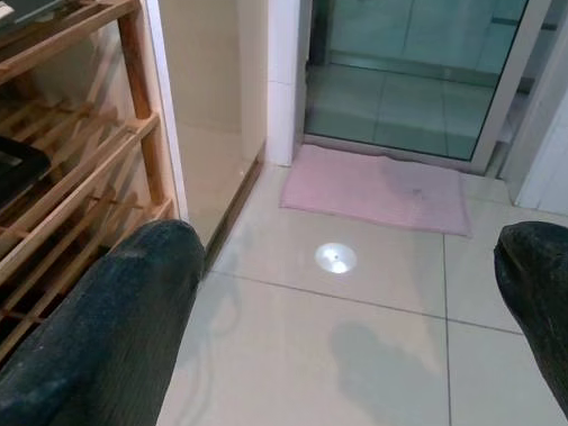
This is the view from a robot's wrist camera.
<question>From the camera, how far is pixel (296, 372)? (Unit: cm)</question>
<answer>87.2 cm</answer>
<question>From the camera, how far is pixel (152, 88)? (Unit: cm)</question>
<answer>71.6 cm</answer>
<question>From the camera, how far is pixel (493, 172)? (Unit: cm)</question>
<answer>132.5 cm</answer>
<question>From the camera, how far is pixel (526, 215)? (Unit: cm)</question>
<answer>120.0 cm</answer>
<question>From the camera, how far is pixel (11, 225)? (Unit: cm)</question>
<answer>54.3 cm</answer>
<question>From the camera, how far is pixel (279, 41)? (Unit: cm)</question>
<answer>112.5 cm</answer>
